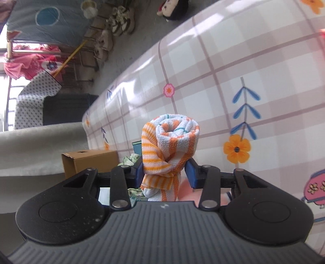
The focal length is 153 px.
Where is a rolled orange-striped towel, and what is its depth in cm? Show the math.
Position in the image: (170, 150)
Endpoints: (142, 157), (190, 158)
Apparent span = sqrt((190 - 142)**2 + (158 - 157)**2) = 48 px
Physical span ~ 3.7 cm
Distance from the camera = focal length * physical span / apparent span = 153 * 3.7 / 48 = 11.8 cm
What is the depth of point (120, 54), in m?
1.049
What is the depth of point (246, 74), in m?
0.150
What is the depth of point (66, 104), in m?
1.094
